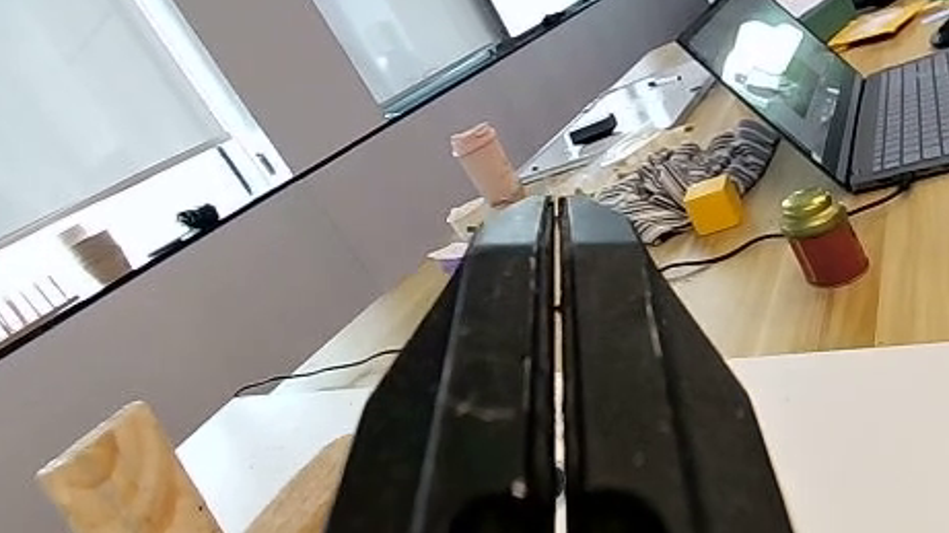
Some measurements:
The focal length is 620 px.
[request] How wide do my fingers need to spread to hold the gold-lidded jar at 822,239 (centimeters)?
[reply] about 5.0 cm
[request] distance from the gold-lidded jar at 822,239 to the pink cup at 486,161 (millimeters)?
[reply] about 741 mm
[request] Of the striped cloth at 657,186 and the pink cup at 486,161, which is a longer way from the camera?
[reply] the pink cup
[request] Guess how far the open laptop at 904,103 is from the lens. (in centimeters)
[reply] about 74.6 cm
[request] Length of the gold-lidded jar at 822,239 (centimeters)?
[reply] about 8.6 cm
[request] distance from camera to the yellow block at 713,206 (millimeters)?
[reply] about 710 mm
